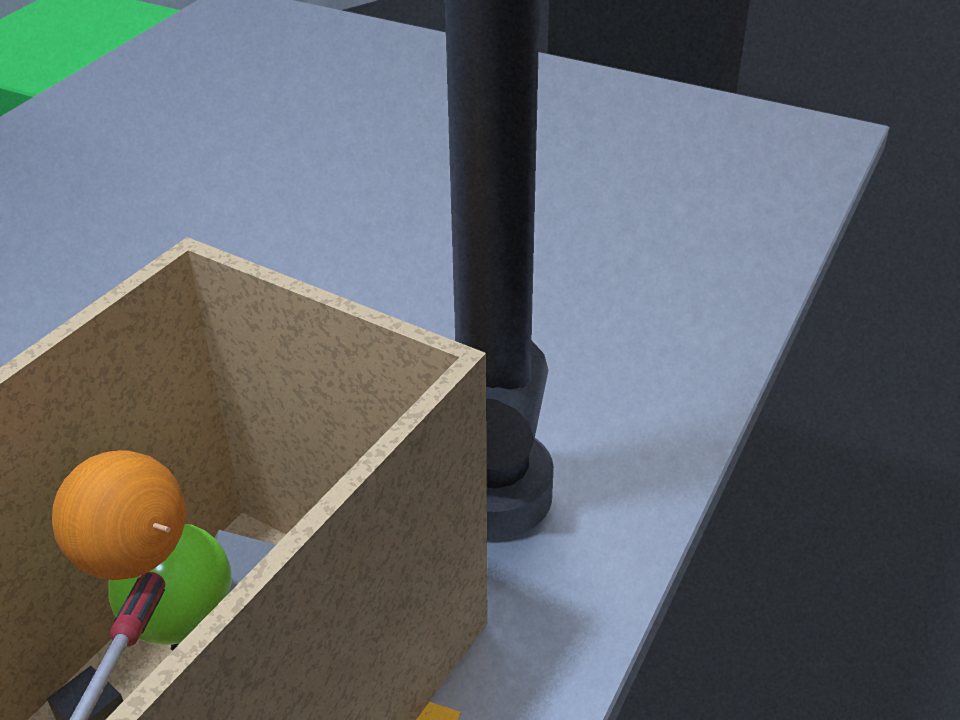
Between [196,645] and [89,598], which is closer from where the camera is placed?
[196,645]

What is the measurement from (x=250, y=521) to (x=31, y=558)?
18.1 cm

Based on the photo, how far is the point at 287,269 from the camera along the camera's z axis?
1.012 metres

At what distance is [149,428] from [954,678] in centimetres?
139.2

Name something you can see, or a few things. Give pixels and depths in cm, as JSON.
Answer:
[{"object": "screwdriver", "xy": [123, 636], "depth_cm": 53.2}]

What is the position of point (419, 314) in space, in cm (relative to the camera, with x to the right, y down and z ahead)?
(-5.0, -3.8, 96.1)

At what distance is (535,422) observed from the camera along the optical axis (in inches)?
28.24

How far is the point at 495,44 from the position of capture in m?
0.560

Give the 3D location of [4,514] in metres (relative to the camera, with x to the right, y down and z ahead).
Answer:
(-0.245, 0.080, 0.594)

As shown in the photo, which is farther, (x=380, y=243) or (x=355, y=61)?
(x=355, y=61)

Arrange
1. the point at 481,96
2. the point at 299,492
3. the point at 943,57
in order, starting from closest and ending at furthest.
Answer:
1. the point at 481,96
2. the point at 299,492
3. the point at 943,57

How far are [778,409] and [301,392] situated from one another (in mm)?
1580

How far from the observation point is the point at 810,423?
2077mm

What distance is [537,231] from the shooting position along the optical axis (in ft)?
3.459

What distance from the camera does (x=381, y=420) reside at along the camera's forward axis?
0.640 metres

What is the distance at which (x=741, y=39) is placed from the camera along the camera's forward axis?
226.0cm

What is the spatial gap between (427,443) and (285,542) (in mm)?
97

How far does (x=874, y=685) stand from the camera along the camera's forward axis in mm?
1658
